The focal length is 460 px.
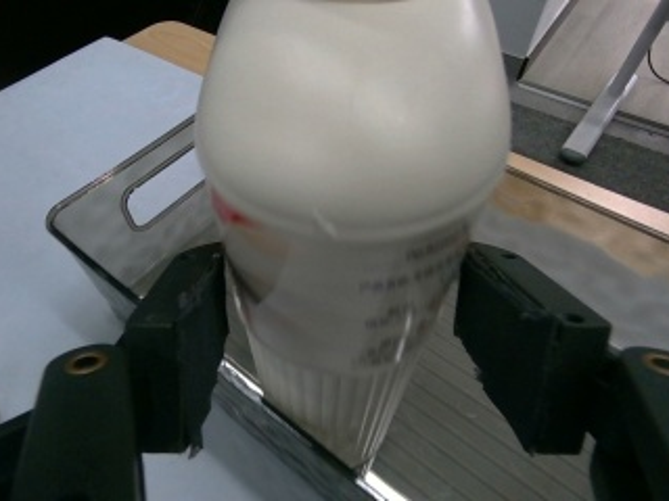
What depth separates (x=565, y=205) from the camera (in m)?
0.21

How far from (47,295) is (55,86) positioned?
226mm

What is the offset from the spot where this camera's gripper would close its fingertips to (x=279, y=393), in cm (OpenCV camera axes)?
(-1.7, 3.5, 2.3)

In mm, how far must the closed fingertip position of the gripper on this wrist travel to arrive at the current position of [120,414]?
64

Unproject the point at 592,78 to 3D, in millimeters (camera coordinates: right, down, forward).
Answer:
(855, -574, 1568)

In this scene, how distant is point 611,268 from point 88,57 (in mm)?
446

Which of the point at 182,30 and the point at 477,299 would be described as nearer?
the point at 477,299

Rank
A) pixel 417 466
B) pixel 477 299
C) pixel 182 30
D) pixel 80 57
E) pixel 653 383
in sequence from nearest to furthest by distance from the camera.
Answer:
pixel 653 383
pixel 477 299
pixel 417 466
pixel 80 57
pixel 182 30

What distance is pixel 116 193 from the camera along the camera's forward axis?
21.1 centimetres

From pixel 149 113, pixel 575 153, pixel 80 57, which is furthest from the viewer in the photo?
pixel 575 153

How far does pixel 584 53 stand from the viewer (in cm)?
166.5

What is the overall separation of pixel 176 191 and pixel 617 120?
4.961 ft

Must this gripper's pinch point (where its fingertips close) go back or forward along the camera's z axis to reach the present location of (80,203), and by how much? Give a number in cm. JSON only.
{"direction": "forward", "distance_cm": 8.4}

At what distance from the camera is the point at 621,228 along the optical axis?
201mm

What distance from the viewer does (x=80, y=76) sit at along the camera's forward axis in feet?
1.27

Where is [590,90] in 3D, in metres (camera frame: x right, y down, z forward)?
(0.824, -0.517, 1.522)

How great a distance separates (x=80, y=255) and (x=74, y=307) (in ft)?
0.29

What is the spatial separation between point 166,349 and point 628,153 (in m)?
1.55

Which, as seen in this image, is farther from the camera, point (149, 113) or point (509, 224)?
point (149, 113)

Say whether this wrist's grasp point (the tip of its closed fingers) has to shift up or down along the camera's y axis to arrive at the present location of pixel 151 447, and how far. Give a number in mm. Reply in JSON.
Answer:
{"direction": "down", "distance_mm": 24}

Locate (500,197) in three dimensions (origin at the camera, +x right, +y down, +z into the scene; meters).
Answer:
(0.080, -0.026, 0.226)

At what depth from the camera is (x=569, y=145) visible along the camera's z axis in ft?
4.27

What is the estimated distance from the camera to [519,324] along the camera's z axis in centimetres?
8.0

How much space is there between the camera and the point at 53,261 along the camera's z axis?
0.26 m

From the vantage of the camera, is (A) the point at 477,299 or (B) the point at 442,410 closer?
(A) the point at 477,299

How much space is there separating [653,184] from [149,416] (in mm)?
1484

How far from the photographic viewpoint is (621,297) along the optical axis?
0.22 m
